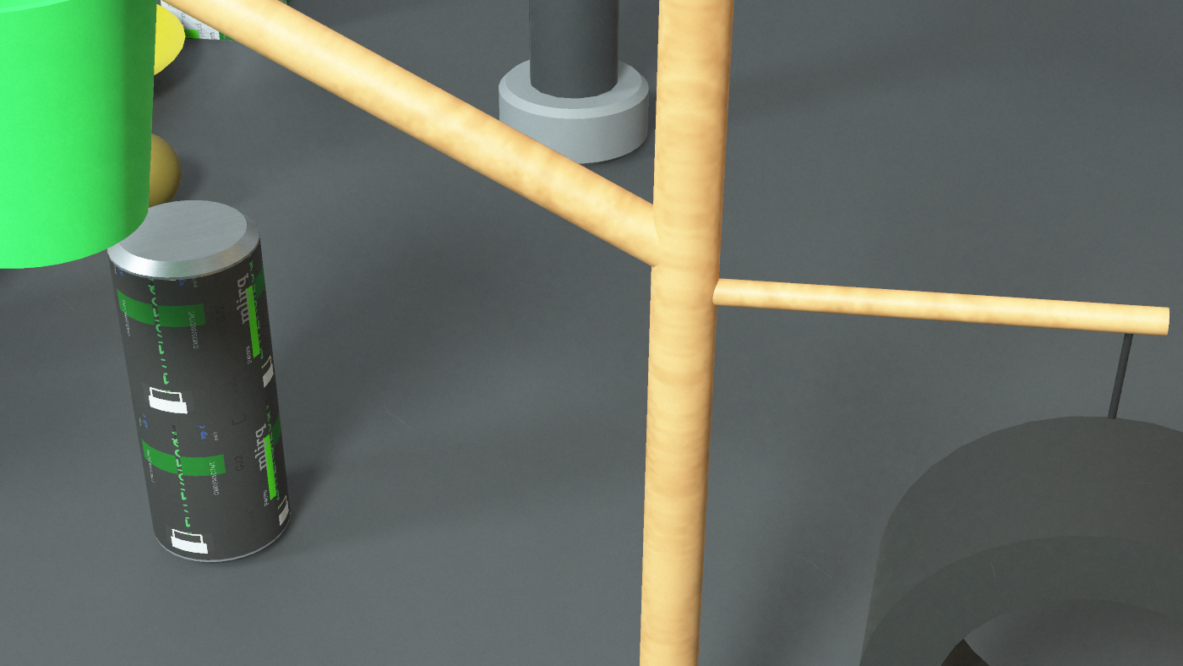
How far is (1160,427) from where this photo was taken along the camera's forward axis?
0.417 m

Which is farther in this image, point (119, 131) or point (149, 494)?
point (149, 494)

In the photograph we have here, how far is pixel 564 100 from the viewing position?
936 mm

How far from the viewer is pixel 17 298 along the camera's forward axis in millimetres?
823

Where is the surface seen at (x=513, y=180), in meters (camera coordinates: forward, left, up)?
(0.415, 0.019, 0.037)

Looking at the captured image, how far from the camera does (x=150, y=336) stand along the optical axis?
1.969 feet

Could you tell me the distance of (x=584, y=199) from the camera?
1.359 ft

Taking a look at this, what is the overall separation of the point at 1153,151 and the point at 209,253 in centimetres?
59.1

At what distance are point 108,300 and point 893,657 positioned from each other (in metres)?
0.518

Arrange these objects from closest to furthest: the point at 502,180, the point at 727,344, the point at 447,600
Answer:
the point at 502,180 < the point at 447,600 < the point at 727,344

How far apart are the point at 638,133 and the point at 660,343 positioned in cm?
53.5

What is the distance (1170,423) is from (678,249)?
0.406 m

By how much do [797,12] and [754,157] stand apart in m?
0.222

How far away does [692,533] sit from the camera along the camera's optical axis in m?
0.461

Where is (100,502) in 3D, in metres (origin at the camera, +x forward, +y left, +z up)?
(0.690, 0.198, -0.068)

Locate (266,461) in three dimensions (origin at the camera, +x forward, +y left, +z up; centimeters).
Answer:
(64.4, 12.2, -4.8)

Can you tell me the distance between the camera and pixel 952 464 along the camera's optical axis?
0.431 meters

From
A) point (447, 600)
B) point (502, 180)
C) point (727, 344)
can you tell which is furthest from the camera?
point (727, 344)

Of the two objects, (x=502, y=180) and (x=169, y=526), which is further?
(x=169, y=526)

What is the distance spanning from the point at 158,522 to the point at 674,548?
26.9 centimetres

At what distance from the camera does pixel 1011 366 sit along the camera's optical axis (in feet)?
2.555

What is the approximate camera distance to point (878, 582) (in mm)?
432
